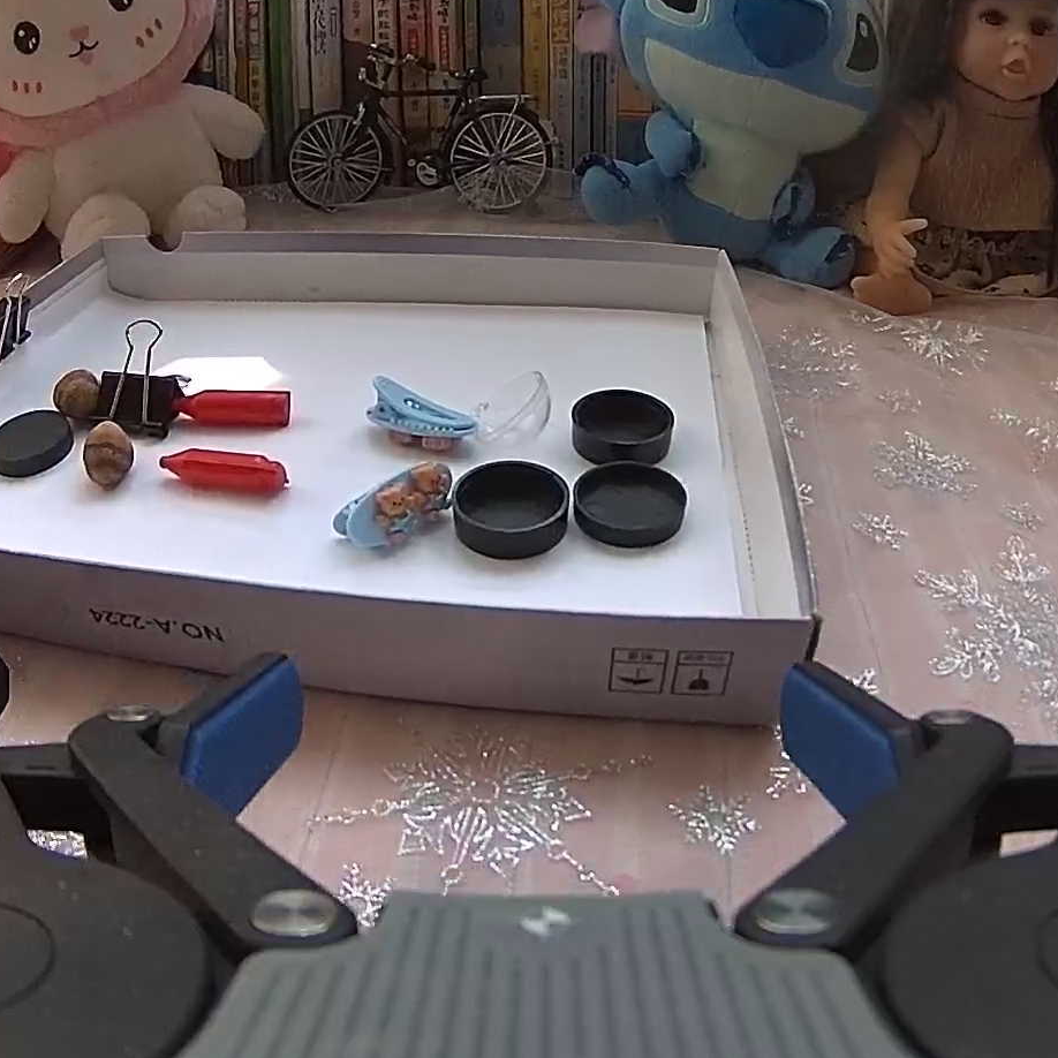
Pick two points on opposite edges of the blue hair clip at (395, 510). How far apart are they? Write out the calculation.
Actual size ≈ 3.6 cm
Opposite edges: (349, 540), (451, 475)
Size in the image = √((451 − 349)² + (540 − 475)²) = 121 px
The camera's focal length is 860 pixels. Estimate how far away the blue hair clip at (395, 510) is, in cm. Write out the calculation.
Distance = focal length × actual size ÷ size in the image = 860 × 3.6 ÷ 121 = 25.6 cm
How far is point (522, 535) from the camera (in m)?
0.234
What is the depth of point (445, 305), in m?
0.374
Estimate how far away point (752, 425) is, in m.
0.266
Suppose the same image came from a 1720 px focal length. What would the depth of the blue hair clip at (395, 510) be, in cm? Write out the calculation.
Distance = focal length × actual size ÷ size in the image = 1720 × 3.6 ÷ 121 = 51.2 cm
